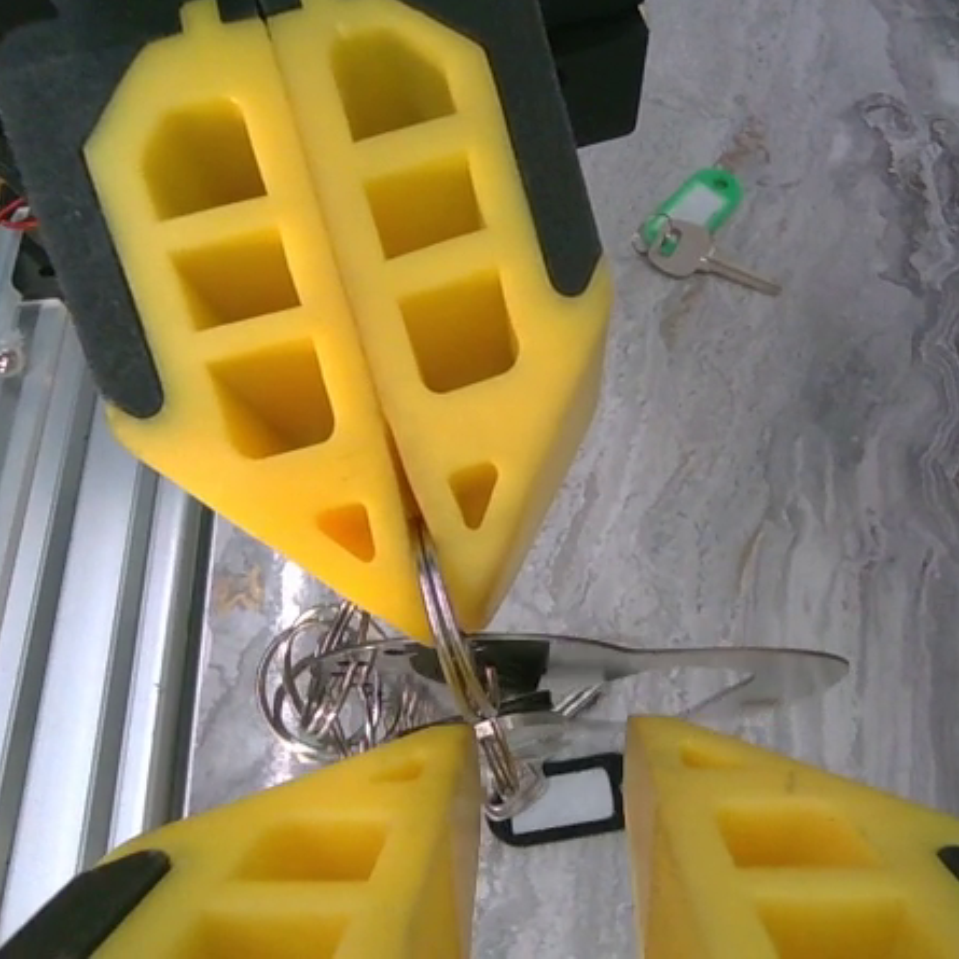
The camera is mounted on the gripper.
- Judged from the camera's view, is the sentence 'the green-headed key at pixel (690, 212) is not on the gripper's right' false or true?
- False
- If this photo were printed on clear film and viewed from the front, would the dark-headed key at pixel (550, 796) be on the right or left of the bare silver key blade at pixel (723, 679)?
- Left
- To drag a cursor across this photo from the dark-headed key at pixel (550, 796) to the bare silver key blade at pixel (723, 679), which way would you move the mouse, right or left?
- Right
